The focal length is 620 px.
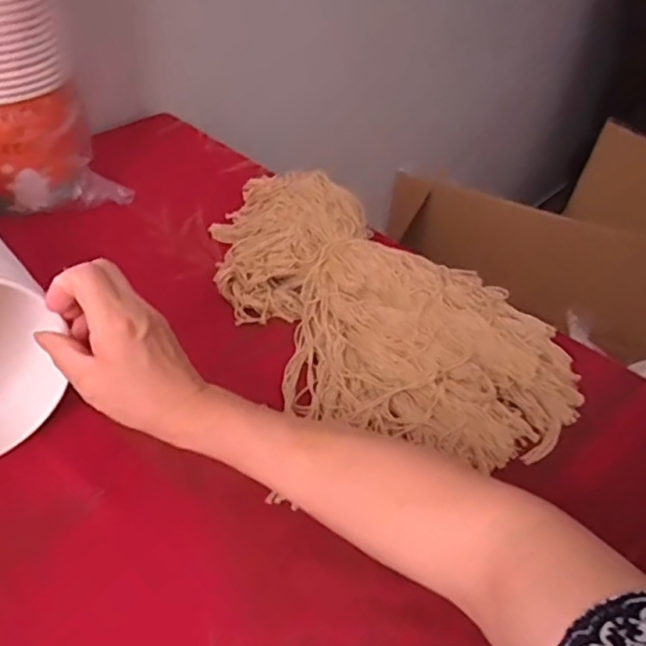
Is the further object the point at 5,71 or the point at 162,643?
the point at 5,71

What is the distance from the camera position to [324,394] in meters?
0.513

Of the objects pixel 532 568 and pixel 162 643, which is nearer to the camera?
pixel 532 568

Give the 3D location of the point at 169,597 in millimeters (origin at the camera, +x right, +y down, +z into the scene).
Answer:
(-99, 178, 389)

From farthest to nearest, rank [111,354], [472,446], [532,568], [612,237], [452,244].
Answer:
1. [452,244]
2. [612,237]
3. [472,446]
4. [111,354]
5. [532,568]

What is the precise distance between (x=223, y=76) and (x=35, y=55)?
34.0 centimetres

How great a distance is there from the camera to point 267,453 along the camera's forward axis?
37.7 centimetres

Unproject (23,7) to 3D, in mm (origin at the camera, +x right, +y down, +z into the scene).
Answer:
(-264, -277, 562)

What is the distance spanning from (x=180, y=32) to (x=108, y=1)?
4.88 inches

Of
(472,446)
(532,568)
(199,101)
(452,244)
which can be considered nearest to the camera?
(532,568)

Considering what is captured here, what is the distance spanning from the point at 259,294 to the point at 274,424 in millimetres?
240

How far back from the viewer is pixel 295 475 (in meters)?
0.369

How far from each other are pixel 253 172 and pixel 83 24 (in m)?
0.380

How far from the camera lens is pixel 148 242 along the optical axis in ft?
2.306

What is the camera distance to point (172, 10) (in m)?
0.871

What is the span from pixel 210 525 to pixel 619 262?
3.092 feet

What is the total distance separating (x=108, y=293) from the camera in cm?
40.1

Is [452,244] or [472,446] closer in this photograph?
[472,446]

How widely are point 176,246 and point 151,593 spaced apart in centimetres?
40.3

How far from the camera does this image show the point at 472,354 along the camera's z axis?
1.769 feet

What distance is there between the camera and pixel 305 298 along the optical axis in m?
0.588

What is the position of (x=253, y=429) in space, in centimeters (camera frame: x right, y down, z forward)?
(-4.3, 6.7, 38.0)

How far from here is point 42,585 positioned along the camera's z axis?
0.391 meters
